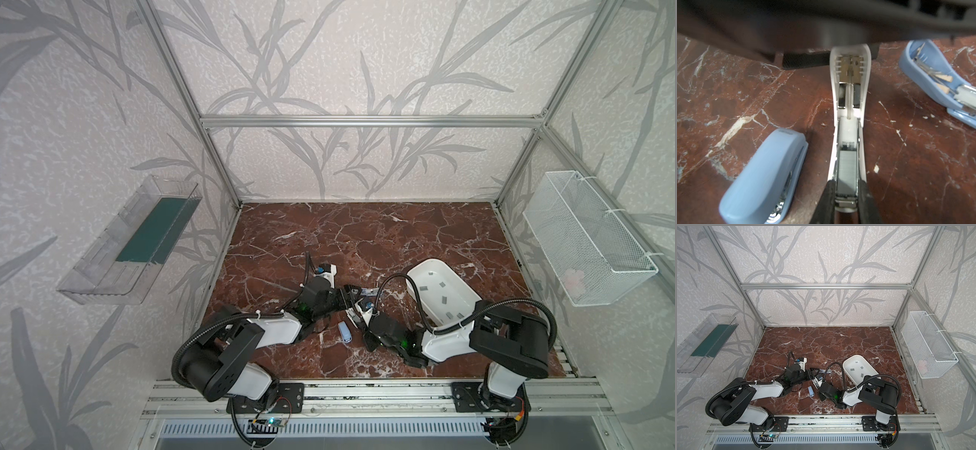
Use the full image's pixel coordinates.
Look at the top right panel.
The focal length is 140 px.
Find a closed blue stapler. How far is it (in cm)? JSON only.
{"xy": [764, 175], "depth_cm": 8.5}
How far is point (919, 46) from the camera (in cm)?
10.6
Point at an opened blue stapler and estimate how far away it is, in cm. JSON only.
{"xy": [973, 101], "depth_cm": 10.5}
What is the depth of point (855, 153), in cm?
9.8
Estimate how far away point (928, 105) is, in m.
0.125
